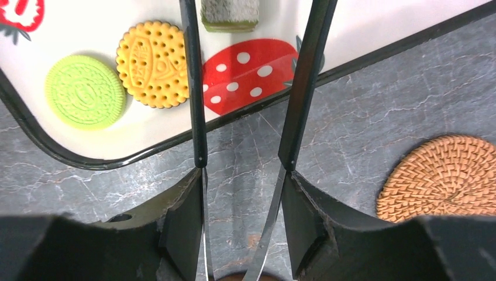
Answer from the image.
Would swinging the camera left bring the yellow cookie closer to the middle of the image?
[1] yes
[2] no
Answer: [1] yes
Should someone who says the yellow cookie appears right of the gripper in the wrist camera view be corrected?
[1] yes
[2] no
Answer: [1] yes
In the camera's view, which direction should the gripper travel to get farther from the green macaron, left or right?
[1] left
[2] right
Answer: [2] right
